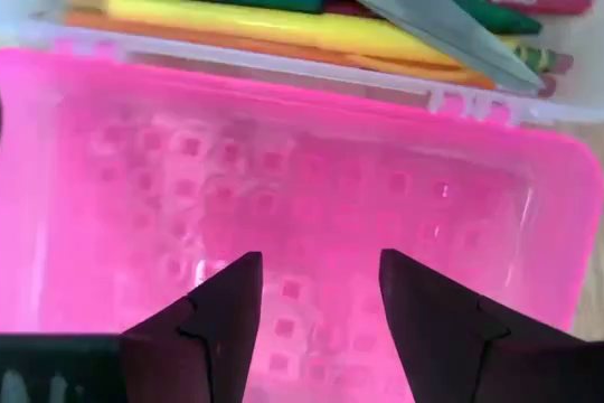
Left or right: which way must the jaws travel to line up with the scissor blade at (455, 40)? right
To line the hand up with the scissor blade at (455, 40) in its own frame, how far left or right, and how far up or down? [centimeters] 4.7 cm to the right and 6.6 cm up
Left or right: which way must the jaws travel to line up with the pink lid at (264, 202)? left
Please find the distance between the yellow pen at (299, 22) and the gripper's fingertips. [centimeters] 8.7 cm
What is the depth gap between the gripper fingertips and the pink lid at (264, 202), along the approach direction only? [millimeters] 45 mm
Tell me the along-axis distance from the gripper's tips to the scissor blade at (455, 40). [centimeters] 4.0 cm
